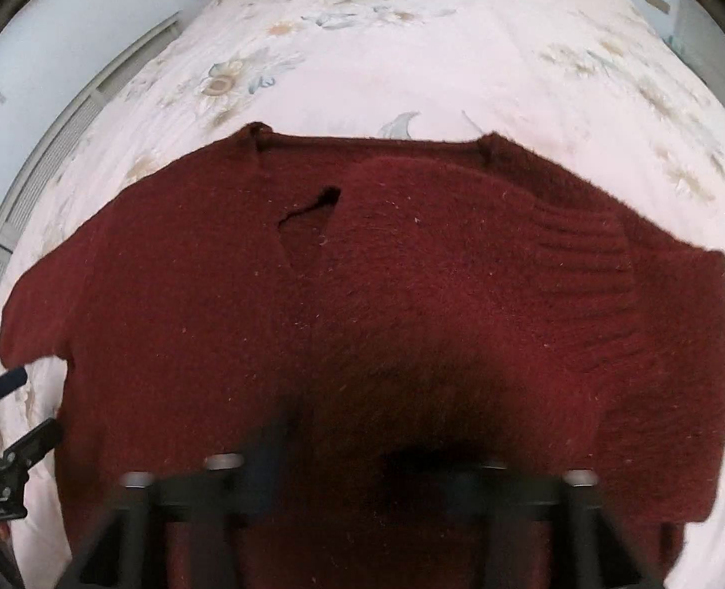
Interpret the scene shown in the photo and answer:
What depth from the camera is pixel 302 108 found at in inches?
9.11

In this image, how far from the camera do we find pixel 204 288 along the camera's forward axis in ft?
0.568

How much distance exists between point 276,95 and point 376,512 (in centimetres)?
33.9

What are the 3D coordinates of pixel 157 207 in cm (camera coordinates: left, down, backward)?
(16.9, -7.6, -21.0)

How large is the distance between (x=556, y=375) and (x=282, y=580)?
16.8 cm

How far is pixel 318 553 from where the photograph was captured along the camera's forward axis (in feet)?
0.354

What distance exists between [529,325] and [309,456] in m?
0.116

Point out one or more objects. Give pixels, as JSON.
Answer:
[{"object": "sleeve", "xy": [467, 288]}]

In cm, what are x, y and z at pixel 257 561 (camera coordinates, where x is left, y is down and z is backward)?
(5.5, 13.7, -10.9)

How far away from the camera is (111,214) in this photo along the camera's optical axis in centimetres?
22.8

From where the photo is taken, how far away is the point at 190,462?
135 millimetres

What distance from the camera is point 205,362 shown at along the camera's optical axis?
0.156 m

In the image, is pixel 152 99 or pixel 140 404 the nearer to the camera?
pixel 140 404

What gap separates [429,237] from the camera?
0.436 feet

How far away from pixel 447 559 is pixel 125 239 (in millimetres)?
319

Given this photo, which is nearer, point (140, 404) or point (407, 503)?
point (407, 503)

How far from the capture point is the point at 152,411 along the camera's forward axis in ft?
0.494

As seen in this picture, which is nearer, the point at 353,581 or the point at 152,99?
the point at 353,581
